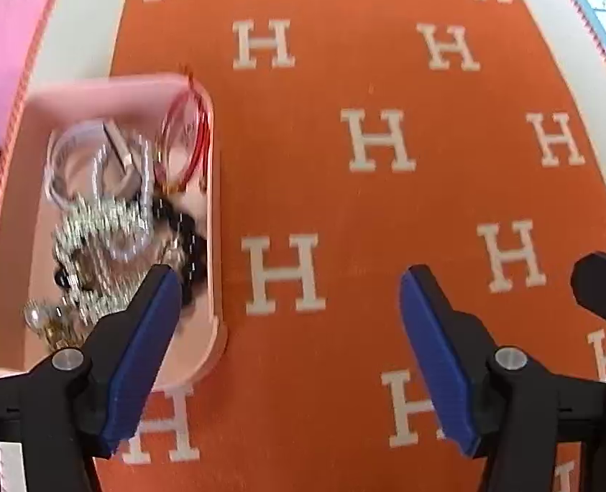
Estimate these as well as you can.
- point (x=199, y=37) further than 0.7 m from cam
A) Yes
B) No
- B
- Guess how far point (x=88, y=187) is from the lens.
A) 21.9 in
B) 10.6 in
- B
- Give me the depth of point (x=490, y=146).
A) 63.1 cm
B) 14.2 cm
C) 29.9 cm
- C
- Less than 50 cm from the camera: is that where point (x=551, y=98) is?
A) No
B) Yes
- B
